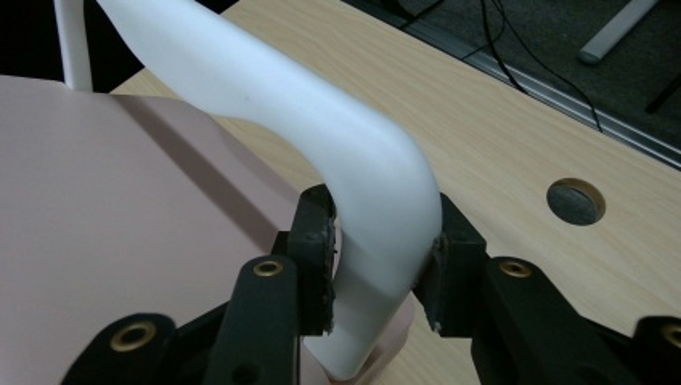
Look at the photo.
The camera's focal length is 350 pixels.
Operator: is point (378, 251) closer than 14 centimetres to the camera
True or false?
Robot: true
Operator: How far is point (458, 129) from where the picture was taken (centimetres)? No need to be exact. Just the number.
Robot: 38
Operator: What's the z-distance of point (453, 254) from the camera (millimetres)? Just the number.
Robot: 75
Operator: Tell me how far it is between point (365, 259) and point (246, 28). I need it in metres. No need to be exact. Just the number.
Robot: 0.53
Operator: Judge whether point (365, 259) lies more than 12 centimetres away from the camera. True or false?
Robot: false
